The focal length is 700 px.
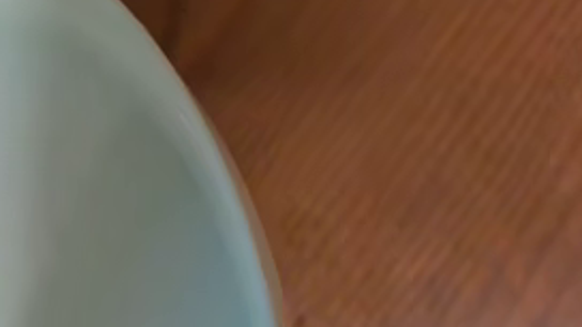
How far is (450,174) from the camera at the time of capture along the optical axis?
22.2 cm

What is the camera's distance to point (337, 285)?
22.3 centimetres

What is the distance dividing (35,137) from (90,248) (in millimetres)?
25

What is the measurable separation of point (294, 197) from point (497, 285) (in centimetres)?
7.0

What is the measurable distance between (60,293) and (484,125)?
14.1cm

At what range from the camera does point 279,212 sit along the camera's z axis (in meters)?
0.226

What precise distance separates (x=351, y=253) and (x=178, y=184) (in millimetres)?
105

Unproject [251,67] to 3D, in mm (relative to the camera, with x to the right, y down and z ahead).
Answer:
(-13, -32, 229)

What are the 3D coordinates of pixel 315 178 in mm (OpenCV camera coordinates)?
(8, 5, 225)

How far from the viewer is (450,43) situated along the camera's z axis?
0.224 meters

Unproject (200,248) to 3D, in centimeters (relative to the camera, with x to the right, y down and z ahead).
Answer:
(-1.7, 1.6, 13.0)

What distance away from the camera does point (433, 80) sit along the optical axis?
0.224 metres

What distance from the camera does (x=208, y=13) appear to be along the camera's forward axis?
231mm

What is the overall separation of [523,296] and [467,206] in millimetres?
33

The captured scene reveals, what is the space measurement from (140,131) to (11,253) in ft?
0.132

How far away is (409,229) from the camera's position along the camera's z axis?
22.2 cm

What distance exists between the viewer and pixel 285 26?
0.229 meters

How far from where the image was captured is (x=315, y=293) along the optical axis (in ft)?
0.734
